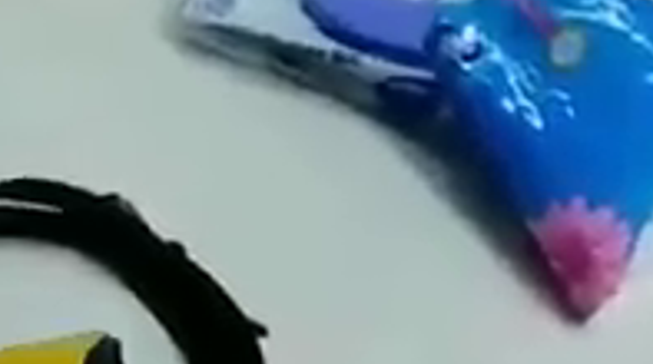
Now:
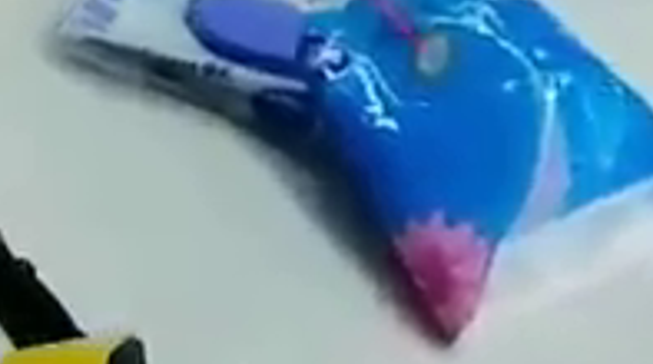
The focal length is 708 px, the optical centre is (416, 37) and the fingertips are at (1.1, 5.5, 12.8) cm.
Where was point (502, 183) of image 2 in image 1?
[643, 170]
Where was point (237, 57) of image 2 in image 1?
[361, 46]
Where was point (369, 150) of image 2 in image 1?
[510, 138]
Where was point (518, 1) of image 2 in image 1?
out of view
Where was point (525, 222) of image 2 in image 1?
out of view
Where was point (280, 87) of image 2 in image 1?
[406, 76]
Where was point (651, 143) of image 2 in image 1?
out of view
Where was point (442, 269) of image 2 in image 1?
[583, 251]
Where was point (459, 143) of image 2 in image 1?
[599, 132]
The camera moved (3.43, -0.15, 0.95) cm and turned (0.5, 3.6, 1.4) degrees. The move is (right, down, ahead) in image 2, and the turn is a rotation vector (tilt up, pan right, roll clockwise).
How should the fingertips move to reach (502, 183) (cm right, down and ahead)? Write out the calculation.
Same point in image 1: (643, 170)
Lens distortion: too large to triangulate
Depth by eye: about 21.2 cm
Right of the camera = (x - centre x) * depth / focal length = (502 - 416) * 21.2 / 708 = 2.6 cm
Down from the camera = (y - centre y) * depth / focal length = (183 - 37) * 21.2 / 708 = 4.4 cm
From the fingertips = (right, down, depth) - fingertips = (2.6, 4.4, 21.2) - (1.1, 5.5, 12.8) = (1.5, -1.1, 8.4) cm
Between the fingers? no
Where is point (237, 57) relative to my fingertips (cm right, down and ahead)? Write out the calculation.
Same point in image 1: (361, 46)
Lens distortion: small
Corrected for the turn = (361, 46) rotated by (-0.5, -3.6, -1.4) degrees = (316, 54)
Shift in x = 316 - 237 = 79 px
Pixels from centre = 316 - 416 = -100 px
Depth = (focal length * move right - pixels from centre * move ahead) / shift = (708 * 3.43 - (-100) * 0.95) / 79 = (2428.44 - (-95)) / 79 = 2523.44 / 79 = 31.9 cm
Right of the camera: about -8.3 cm
Down from the camera: about 0.9 cm
From the fingertips = (right, down, depth) - fingertips = (-8.3, 0.9, 31.9) - (1.1, 5.5, 12.8) = (-9.4, -4.6, 19.1) cm
Between the fingers? no
